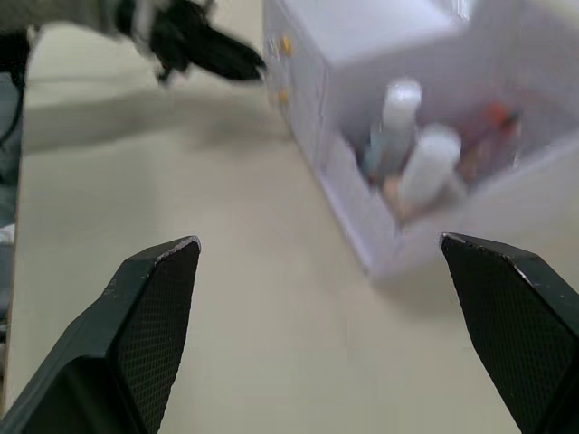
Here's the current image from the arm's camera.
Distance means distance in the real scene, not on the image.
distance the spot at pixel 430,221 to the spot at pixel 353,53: 4.9 inches
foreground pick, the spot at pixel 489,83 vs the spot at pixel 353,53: The spot at pixel 353,53
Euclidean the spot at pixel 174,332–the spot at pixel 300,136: 10.6 inches
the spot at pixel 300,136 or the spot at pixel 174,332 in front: The spot at pixel 174,332
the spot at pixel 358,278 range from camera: 11.1 inches
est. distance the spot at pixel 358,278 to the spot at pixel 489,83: 8.4 inches
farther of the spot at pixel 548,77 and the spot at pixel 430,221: The spot at pixel 548,77
